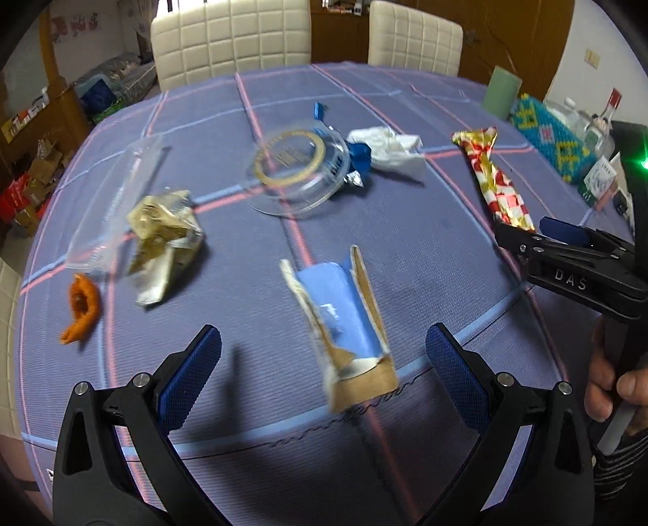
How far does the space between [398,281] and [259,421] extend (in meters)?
0.117

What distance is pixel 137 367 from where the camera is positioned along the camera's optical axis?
111 millimetres

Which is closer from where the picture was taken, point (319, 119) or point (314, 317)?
point (314, 317)

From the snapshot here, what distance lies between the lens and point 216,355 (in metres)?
0.105

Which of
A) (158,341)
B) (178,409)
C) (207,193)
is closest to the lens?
(178,409)

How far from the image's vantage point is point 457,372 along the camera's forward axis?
78 millimetres

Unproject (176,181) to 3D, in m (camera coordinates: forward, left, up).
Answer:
(0.196, 0.136, 0.073)

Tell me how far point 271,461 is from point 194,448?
0.140 ft

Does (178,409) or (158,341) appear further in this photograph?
(158,341)

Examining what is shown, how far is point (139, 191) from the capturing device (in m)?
0.188

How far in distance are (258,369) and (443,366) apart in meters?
0.092

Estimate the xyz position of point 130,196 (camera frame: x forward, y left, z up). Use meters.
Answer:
(0.185, 0.188, 0.062)

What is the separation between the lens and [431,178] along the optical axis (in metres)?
0.215

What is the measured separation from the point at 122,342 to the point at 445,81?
75.7 centimetres

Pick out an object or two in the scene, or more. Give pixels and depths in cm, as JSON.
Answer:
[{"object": "torn blue-and-brown carton", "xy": [340, 319], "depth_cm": 13.6}]

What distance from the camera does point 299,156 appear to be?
6.89 inches

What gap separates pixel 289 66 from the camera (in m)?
0.402

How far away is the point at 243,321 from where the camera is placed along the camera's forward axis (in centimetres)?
13.5
